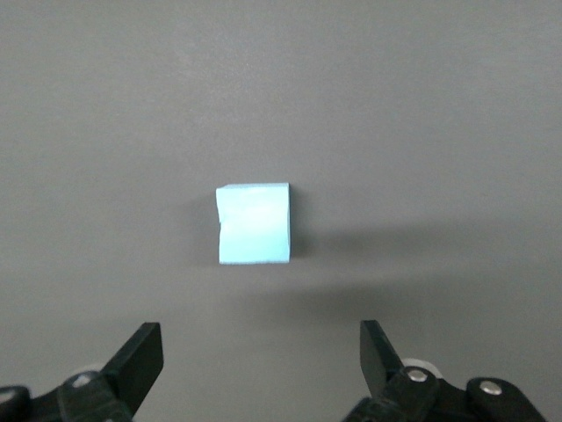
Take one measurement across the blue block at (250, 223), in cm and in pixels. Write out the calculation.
True size ≈ 5.5 cm
Endpoints: (220, 224), (289, 222)
Size in pixels = sqrt((289 - 220)^2 + (224 - 222)^2) = 69 px
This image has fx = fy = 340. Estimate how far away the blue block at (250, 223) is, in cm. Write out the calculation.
Depth = focal length * true size / size in pixels = 340 * 5.5 / 69 = 27.1 cm
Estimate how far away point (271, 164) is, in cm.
32.8
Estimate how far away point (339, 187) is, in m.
0.330
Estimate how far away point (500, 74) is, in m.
0.312
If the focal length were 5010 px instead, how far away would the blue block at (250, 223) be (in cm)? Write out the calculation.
Depth = focal length * true size / size in pixels = 5010 * 5.5 / 69 = 399.3 cm
